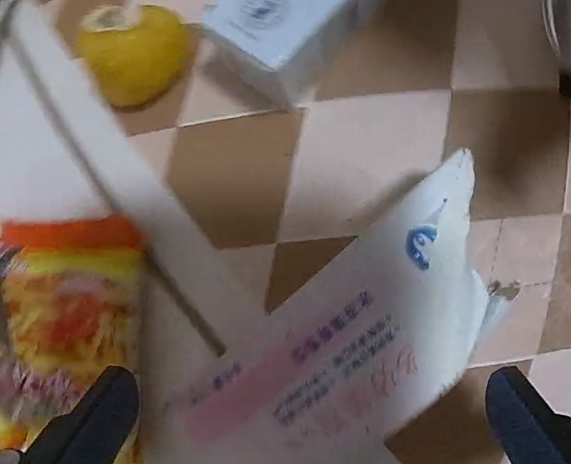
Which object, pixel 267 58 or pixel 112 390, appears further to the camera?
pixel 267 58

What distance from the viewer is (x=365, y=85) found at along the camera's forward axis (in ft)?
0.525

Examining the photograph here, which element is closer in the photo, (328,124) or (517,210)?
(517,210)

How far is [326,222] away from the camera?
0.156 metres

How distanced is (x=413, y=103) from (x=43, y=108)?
0.607 ft

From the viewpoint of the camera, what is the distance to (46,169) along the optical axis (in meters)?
0.191

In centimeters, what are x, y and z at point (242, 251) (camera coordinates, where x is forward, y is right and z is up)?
(16.3, -1.7, -0.7)

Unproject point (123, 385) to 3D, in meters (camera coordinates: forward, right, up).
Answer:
(0.096, -0.041, -0.038)

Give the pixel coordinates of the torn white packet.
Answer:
(340, 328)

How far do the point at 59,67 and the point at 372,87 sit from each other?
0.165 meters

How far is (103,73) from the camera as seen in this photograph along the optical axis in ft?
0.563

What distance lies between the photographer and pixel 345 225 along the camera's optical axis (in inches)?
6.08

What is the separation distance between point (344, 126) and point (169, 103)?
7.8cm

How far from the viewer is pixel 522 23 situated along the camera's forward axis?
5.77 inches

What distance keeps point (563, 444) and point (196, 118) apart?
0.170m

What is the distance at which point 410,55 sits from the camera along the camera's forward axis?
0.157m

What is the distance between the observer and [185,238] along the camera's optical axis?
0.169m

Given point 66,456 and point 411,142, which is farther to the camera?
point 411,142
